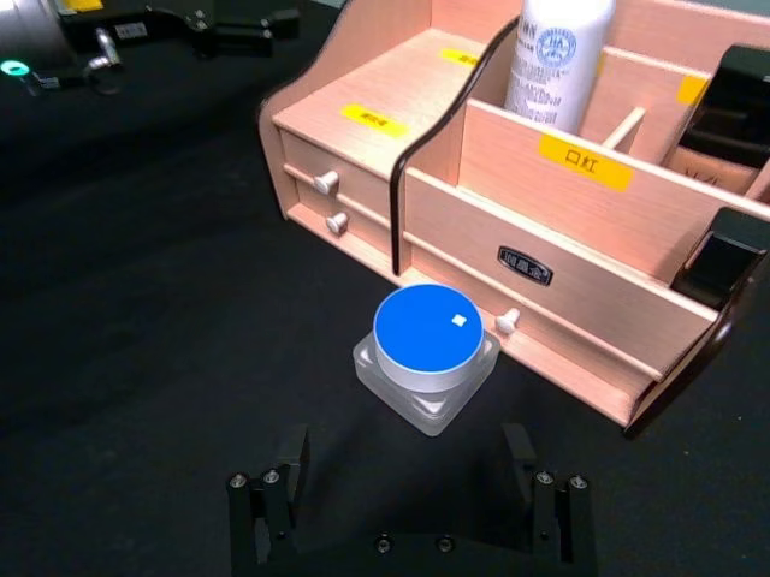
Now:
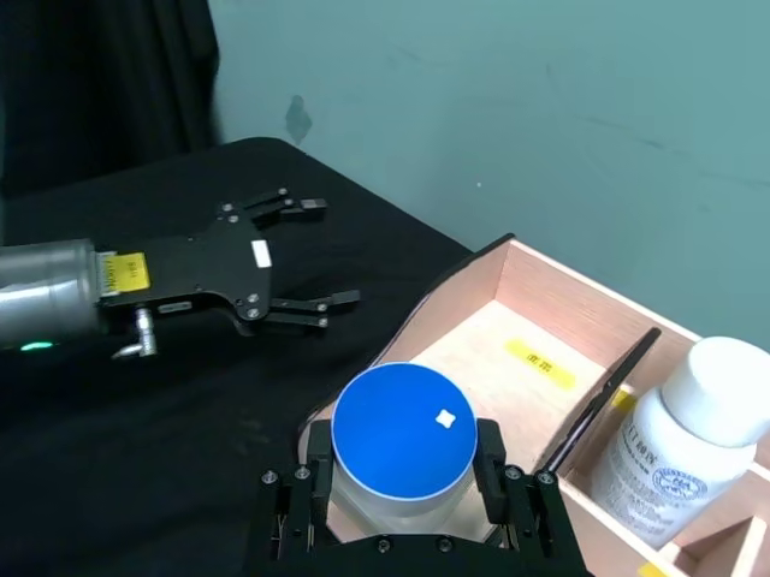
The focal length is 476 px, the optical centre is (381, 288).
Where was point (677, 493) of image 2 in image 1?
[555, 57]
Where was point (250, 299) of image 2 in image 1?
[198, 14]
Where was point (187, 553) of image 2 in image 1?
[186, 256]
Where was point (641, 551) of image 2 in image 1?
[534, 126]
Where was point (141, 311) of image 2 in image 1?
[99, 30]
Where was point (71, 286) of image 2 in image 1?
[32, 2]
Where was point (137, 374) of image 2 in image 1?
[122, 157]
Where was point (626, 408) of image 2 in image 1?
hidden
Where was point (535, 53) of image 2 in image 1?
out of view
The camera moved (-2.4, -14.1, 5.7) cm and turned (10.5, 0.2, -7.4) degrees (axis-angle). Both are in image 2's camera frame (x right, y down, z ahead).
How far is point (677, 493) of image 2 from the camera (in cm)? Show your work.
In image 1: (555, 57)
Lens distortion: small
Without the rotation = (555, 57) rotated by (-10.5, -0.2, 7.4) degrees = (563, 179)
Shift in y = 179 - 493 = -314 px
Pixels from centre = 179 - 288 = -109 px
Depth = (focal length * move down - pixels from centre * move ahead) / shift = (476 * (-14.1) - (-109) * 5.7) / (-314) = (-6711.6 - (-621.3)) / (-314) = -6090.3 / (-314) = 19.4 cm
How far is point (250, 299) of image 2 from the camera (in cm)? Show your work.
In image 1: (198, 14)
Lens distortion: small
Without the rotation = (198, 14) rotated by (-10.5, -0.2, 7.4) degrees = (240, 101)
Shift in y = 101 - 299 = -198 px
Pixels from centre = 101 - 288 = -187 px
Depth = (focal length * move down - pixels from centre * move ahead) / shift = (476 * (-14.1) - (-187) * 5.7) / (-198) = (-6711.6 - (-1065.9)) / (-198) = -5645.7 / (-198) = 28.5 cm
